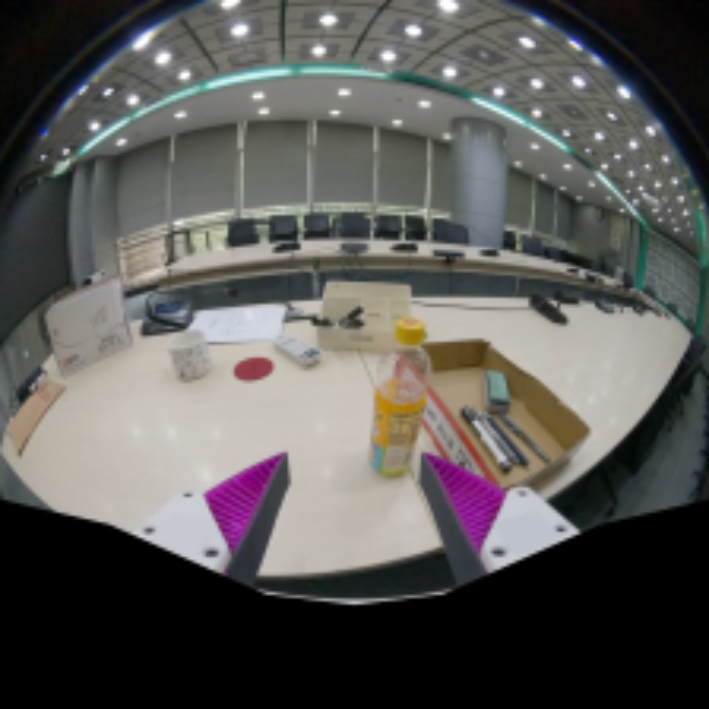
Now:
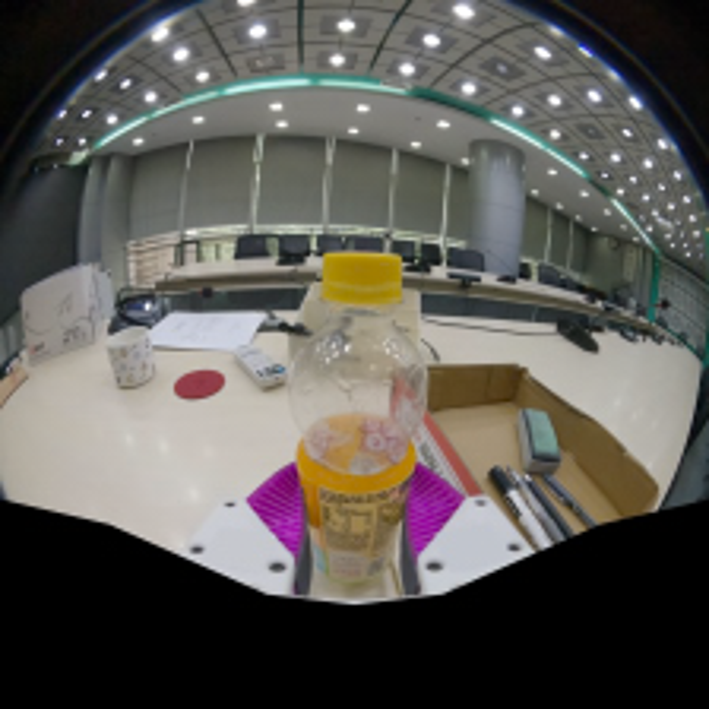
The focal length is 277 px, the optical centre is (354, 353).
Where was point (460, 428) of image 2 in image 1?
[442, 384]
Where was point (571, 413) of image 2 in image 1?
[520, 374]
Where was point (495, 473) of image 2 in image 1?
[464, 410]
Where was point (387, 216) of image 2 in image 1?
[371, 192]
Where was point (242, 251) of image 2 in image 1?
[233, 238]
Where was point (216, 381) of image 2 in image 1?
[266, 365]
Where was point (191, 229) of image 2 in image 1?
[179, 219]
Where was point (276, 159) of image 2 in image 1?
[259, 145]
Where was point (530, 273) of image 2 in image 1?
[514, 242]
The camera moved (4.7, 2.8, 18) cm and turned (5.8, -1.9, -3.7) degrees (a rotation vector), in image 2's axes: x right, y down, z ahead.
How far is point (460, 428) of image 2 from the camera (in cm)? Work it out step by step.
Same point in image 1: (442, 384)
Lens distortion: too large to triangulate
Depth by eye ~ 34.1 cm
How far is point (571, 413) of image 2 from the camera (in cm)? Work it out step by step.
Same point in image 1: (520, 374)
Lens distortion: too large to triangulate
Depth by eye ~ 27.7 cm
